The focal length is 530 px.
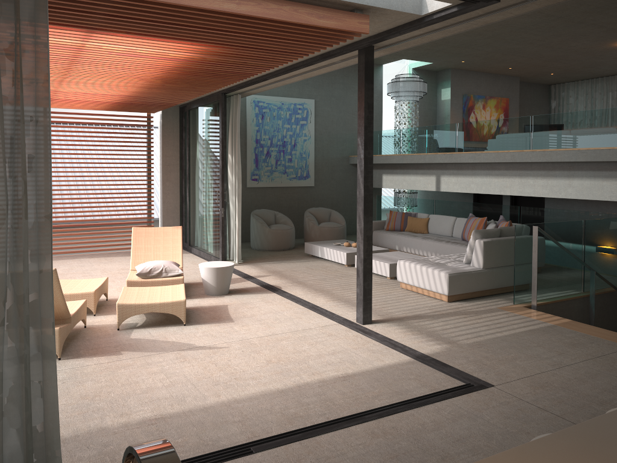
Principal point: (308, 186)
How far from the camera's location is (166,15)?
3864 millimetres

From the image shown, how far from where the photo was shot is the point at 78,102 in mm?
9029

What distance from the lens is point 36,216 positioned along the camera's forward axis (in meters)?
2.44

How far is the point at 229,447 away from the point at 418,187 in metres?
8.83

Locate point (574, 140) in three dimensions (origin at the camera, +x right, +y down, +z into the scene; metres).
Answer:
(4.06, -0.71, 8.13)

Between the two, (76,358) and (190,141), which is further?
(190,141)

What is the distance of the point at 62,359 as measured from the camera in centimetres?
467

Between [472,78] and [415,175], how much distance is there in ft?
14.9

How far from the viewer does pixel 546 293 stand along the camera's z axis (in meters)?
6.82

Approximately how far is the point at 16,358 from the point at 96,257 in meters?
7.96

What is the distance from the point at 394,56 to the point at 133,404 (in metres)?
10.4

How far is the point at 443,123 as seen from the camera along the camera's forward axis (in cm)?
1430

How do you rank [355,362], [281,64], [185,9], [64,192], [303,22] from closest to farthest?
[185,9]
[303,22]
[355,362]
[281,64]
[64,192]

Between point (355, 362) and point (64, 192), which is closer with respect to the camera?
point (355, 362)

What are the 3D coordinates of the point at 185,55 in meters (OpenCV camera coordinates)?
(-1.22, -1.30, 5.29)

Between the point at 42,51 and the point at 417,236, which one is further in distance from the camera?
the point at 417,236

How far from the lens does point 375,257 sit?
27.8ft

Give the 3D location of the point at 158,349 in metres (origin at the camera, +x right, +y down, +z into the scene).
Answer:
(-1.38, 1.50, 4.91)

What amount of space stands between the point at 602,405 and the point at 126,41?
4.72 m

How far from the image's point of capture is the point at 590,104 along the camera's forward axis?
1554 centimetres

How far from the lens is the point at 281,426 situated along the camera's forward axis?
3466 millimetres

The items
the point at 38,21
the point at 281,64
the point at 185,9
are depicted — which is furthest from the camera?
the point at 281,64

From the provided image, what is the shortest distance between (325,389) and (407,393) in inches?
24.1
